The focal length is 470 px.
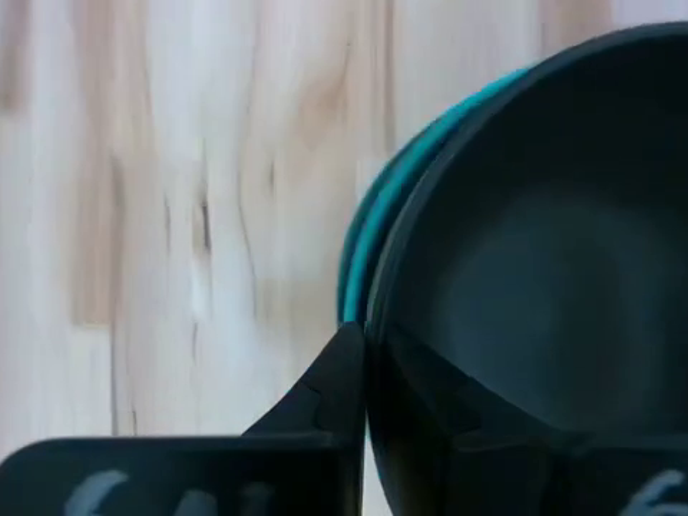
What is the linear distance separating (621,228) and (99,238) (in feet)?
0.783

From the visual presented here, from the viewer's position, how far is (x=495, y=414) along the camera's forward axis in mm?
63

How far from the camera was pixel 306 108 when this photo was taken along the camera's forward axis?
246 mm

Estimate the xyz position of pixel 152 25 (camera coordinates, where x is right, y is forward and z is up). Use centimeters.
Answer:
(-10.3, 24.6, 12.6)

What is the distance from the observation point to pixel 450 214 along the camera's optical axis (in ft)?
0.429

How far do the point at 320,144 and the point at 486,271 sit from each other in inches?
5.36

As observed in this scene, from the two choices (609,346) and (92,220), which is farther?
(92,220)

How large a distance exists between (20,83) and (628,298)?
0.302 meters

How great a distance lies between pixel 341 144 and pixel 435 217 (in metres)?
0.131

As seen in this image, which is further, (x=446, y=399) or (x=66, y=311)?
(x=66, y=311)

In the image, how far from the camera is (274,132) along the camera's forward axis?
0.246 m

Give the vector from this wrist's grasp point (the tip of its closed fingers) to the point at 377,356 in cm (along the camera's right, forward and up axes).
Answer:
(0.1, -1.8, 0.1)

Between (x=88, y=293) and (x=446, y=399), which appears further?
(x=88, y=293)

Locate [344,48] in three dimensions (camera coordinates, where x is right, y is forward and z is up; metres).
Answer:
(0.000, 0.247, 0.111)

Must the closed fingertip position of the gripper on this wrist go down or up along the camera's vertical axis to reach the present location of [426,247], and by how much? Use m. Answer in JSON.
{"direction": "up", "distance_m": 0.023}

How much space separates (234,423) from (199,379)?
0.030 m

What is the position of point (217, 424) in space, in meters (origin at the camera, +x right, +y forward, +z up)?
(-0.068, 0.244, -0.089)

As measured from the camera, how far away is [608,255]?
0.144 meters

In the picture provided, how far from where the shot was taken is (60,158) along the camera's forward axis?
0.245 meters

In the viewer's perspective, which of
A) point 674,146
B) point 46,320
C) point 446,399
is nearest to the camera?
point 446,399

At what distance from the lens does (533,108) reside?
0.405 feet

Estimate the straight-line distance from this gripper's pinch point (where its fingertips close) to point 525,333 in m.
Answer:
0.059

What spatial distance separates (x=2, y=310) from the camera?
0.243m

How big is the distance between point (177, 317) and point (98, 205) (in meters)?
0.074

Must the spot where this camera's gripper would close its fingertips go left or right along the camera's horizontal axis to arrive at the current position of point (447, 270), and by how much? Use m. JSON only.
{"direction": "right", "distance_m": 0.024}

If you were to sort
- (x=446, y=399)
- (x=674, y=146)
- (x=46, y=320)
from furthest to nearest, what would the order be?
(x=46, y=320)
(x=674, y=146)
(x=446, y=399)

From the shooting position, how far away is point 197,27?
0.246 meters
